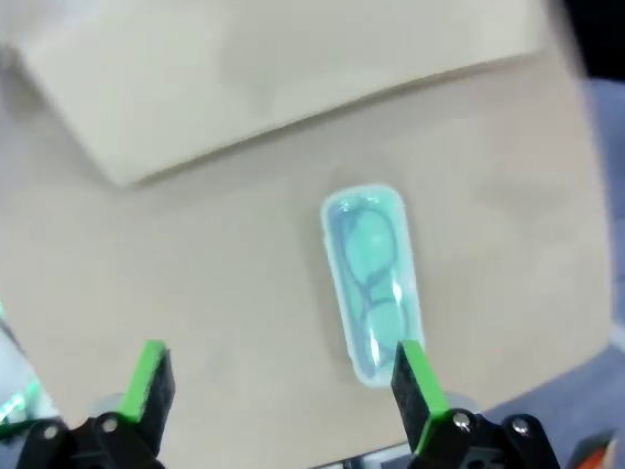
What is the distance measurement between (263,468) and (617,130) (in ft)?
5.004

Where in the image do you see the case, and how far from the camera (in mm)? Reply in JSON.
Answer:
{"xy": [372, 286], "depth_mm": 301}

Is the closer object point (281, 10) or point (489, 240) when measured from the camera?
point (281, 10)

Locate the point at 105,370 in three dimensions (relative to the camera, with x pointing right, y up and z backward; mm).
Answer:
(-195, -126, -324)

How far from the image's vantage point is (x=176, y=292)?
12.19 inches

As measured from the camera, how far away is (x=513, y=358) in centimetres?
33.4

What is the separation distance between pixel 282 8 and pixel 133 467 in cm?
22.7

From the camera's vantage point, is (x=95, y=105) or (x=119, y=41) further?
(x=95, y=105)

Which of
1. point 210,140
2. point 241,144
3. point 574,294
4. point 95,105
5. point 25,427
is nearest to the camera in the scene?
point 95,105

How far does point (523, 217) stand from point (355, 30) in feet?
0.675

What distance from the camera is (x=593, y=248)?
315 millimetres

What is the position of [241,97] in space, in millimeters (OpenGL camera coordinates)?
(-45, 87, -241)

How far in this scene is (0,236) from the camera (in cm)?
29.4

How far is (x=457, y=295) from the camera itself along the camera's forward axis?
0.318 m

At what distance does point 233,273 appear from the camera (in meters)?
0.308

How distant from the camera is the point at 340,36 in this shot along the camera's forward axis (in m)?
0.225

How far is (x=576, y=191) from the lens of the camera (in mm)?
303

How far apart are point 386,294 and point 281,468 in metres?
0.215
